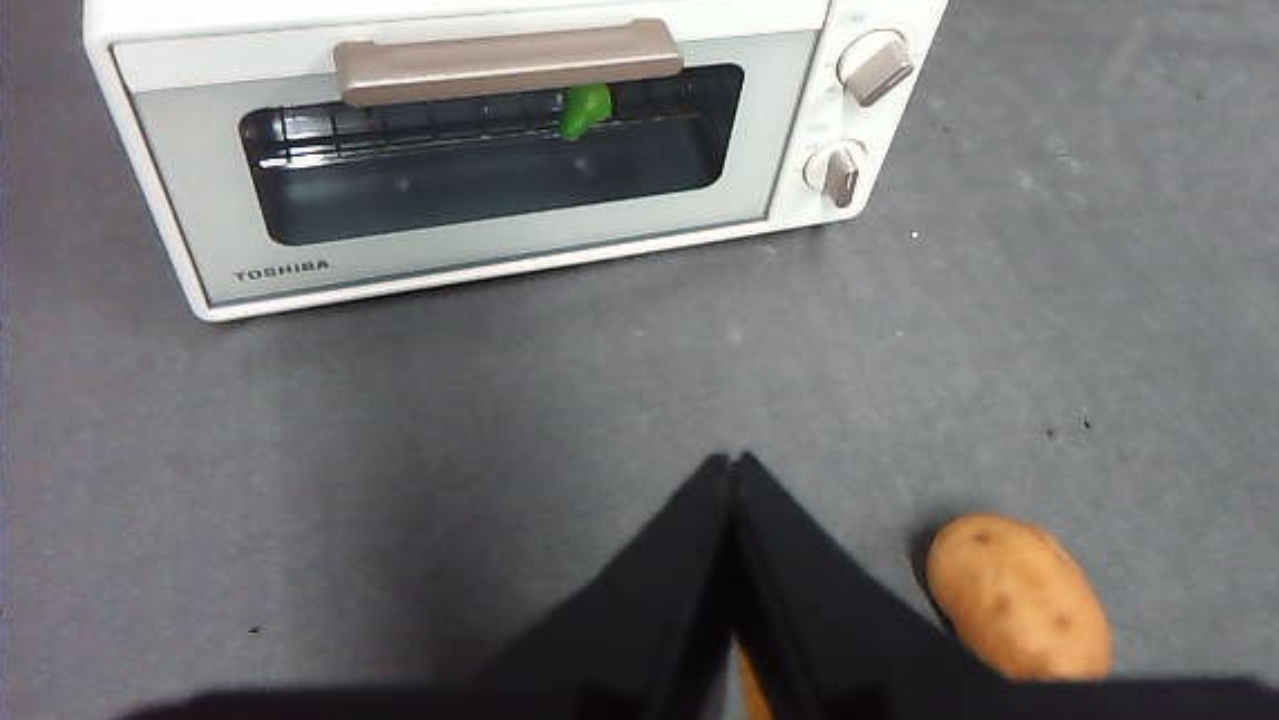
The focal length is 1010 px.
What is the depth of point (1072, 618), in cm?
45.2
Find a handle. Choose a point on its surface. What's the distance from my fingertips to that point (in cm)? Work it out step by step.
Where the fingertips would meet: pixel (739, 527), depth ≈ 12.3 cm
Handle: pixel (379, 74), depth ≈ 38.3 cm
Ahead = object depth − fingertip depth = 38.3 − 12.3 = 26.0 cm
Right of the fingertips ≈ -13.4 cm
Down from the fingertips ≈ -10.8 cm
Straight-line distance = √(ahead² + right² + down²) = √(26.0² + (-13.4)² + (-10.8)²) = 31.2 cm
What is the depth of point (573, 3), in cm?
41.4
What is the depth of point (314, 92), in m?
0.411
